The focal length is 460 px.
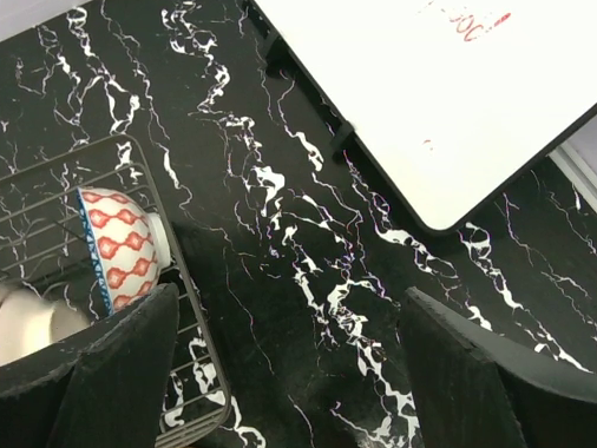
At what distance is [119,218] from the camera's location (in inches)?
13.62

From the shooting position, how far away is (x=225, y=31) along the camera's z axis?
0.563 metres

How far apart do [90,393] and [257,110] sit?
46.0 cm

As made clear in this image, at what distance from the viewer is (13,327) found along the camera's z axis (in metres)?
0.181

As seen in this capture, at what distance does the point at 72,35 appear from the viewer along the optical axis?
582mm

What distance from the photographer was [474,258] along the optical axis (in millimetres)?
435

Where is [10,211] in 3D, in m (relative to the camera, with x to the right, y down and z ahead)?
(-0.316, -0.014, 0.496)

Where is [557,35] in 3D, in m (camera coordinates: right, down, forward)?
(0.184, -0.134, 0.334)

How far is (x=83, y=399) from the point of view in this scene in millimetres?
82

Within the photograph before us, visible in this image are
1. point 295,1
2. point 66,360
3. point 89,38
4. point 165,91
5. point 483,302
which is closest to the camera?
point 66,360

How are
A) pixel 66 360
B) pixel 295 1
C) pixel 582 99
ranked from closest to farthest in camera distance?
1. pixel 66 360
2. pixel 582 99
3. pixel 295 1

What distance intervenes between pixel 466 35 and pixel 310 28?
175mm

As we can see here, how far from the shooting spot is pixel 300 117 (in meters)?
0.509

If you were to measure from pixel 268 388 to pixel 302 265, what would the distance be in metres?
0.118

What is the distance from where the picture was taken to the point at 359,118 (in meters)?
0.460

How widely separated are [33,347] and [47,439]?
13.2 cm

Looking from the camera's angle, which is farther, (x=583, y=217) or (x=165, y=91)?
(x=165, y=91)

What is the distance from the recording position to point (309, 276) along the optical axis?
0.442 metres

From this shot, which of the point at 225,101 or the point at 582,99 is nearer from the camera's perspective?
the point at 582,99

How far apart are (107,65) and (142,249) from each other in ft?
1.043

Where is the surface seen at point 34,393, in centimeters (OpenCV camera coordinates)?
(-4.0, 2.6, 6.7)

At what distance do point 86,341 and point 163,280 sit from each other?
14.36 inches

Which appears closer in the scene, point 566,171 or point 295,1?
point 566,171
